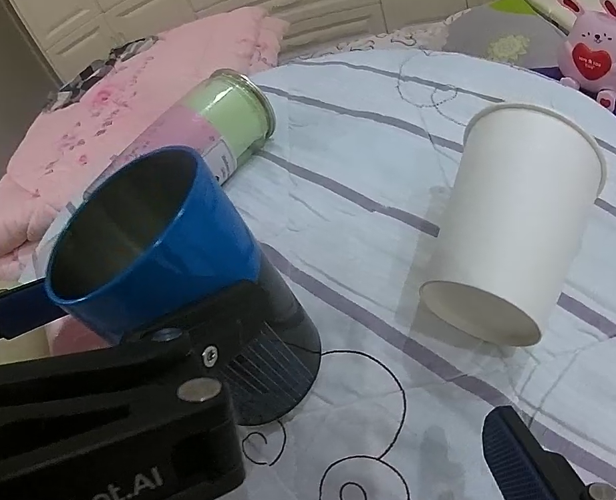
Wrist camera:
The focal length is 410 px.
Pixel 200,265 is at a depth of 0.112 m.
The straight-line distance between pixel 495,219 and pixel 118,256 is 0.137 m.
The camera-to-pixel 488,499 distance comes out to 0.123 m.
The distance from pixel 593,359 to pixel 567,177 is 0.079 m.
